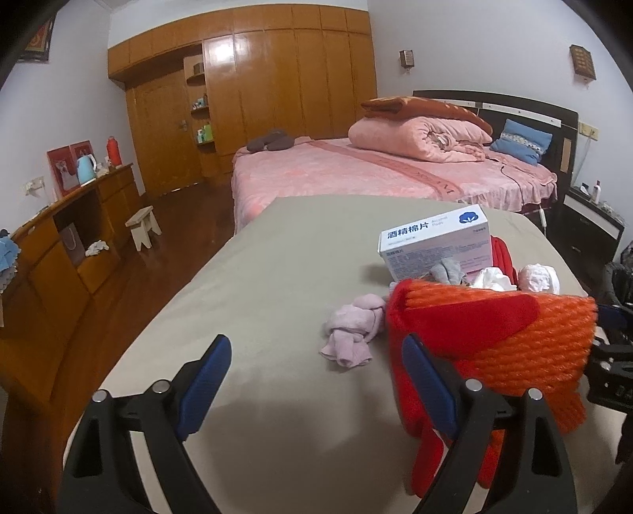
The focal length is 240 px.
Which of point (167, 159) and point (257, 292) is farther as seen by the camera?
point (167, 159)

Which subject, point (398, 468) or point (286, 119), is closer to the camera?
point (398, 468)

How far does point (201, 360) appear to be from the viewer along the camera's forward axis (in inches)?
3.29

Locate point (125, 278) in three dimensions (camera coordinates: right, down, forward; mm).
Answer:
(-1289, 64, 1267)

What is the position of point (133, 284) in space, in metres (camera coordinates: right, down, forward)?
(-1.163, 0.098, 1.217)

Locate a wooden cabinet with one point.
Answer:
[79, 237]

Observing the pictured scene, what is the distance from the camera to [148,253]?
5.050 ft

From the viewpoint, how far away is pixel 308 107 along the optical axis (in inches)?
103.49

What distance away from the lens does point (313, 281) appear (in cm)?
26.1

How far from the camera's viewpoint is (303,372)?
0.17 meters

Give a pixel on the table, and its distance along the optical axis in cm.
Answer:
(257, 277), 27.6 cm

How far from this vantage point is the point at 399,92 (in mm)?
2321

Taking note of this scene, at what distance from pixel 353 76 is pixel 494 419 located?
3660mm

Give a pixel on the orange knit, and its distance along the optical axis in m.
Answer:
[514,336], 0.103 m

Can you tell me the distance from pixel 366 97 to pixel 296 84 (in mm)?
1010

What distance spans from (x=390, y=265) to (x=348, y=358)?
0.317 feet

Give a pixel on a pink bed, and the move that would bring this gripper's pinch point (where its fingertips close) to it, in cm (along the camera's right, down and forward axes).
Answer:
(376, 170), offset (23.0, -41.3, 72.3)

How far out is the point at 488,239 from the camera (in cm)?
17.1

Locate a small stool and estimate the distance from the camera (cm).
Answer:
[144, 225], 151.7 cm

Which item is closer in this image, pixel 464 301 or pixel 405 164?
pixel 464 301

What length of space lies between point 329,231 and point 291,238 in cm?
5.6

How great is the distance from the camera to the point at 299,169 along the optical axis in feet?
3.09
